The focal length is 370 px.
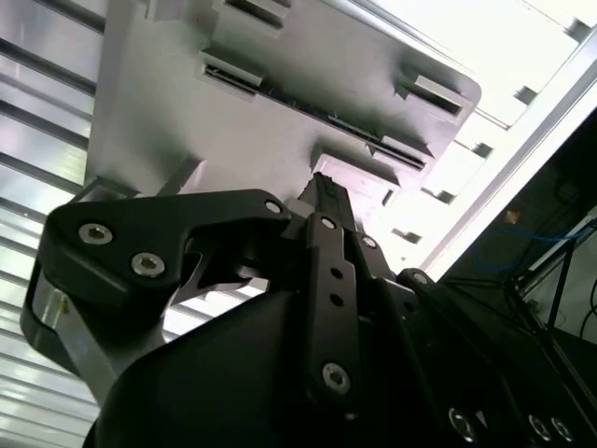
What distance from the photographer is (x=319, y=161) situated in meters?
0.231

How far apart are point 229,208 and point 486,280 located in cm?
130.4

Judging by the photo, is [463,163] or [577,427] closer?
[577,427]

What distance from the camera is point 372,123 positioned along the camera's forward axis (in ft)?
0.758

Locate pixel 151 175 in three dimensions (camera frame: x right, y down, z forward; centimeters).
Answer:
(-10.1, -3.2, 25.7)

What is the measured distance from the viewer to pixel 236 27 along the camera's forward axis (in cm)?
20.6

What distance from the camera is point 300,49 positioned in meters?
0.210

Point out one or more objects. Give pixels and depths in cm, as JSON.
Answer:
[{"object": "grey moulded plastic fixture tray", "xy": [281, 121], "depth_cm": 23.3}]

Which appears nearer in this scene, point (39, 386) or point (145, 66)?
point (145, 66)

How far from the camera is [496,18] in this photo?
0.662 feet

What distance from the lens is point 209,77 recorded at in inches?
7.77

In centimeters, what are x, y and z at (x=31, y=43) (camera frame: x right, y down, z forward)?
(-16.1, -10.7, 22.1)

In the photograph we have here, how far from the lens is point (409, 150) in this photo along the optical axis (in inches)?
8.48

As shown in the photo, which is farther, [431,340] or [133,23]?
[133,23]

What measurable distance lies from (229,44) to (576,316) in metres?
1.488

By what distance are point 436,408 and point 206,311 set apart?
29.2 centimetres

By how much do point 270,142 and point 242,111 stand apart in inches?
1.02

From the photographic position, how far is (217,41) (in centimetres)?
21.0
